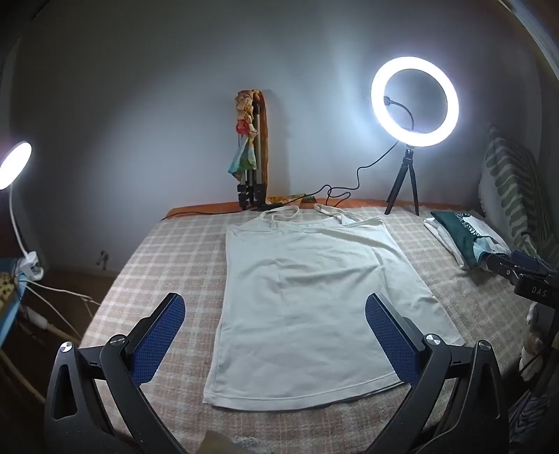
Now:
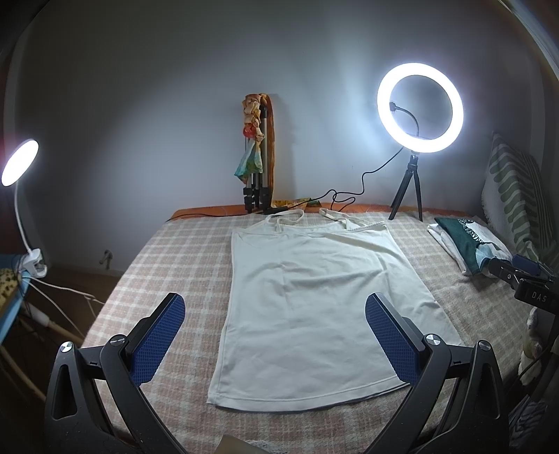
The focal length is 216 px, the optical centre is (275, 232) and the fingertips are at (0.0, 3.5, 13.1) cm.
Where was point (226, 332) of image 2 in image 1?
[221, 330]
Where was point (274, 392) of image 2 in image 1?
[270, 390]
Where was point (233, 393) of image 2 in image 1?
[229, 392]
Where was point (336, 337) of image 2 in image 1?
[333, 333]
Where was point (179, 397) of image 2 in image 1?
[175, 397]
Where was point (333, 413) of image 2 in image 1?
[330, 411]
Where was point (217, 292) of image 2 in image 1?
[212, 290]
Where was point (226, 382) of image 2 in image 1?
[222, 381]
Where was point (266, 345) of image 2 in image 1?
[261, 343]
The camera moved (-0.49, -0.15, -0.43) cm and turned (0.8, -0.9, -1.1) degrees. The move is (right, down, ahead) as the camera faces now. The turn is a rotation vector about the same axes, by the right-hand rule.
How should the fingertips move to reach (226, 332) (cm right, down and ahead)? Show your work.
Same point in image 1: (221, 330)
Lens distortion: too large to triangulate
Estimated depth ≈ 28.3 cm
Right of the camera ≈ -7.0 cm
Down from the camera ≈ 14.5 cm
From the fingertips = (right, down, depth) - fingertips = (-7.0, 14.5, 28.3) - (0.0, 3.5, 13.1) = (-7.0, 11.0, 15.2) cm
Would the fingertips close on that exact spot? no
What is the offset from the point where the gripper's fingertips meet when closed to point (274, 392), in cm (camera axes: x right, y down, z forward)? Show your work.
Same point in image 1: (270, 390)
Lens distortion: too large to triangulate
Estimated depth ≈ 20.5 cm
Right of the camera ≈ -0.1 cm
Down from the camera ≈ 19.0 cm
From the fingertips = (right, down, depth) - fingertips = (-0.1, 19.0, 20.5) - (0.0, 3.5, 13.1) = (-0.1, 15.5, 7.4) cm
Would the fingertips close on that exact spot? no
